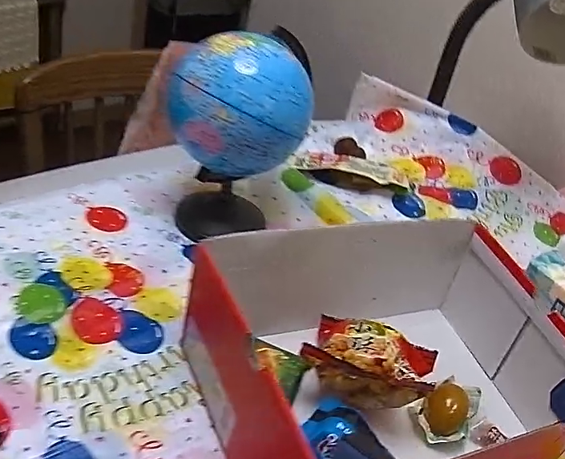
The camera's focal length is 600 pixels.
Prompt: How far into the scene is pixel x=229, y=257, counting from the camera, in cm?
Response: 44.7 cm

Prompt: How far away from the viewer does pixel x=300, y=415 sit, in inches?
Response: 17.8 in

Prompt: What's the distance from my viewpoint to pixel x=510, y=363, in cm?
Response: 51.5 cm

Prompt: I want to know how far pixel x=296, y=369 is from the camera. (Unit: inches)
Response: 18.6 in

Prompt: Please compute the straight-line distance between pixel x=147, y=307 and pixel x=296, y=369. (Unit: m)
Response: 0.143 m

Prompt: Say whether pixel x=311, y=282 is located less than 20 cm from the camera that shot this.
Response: No

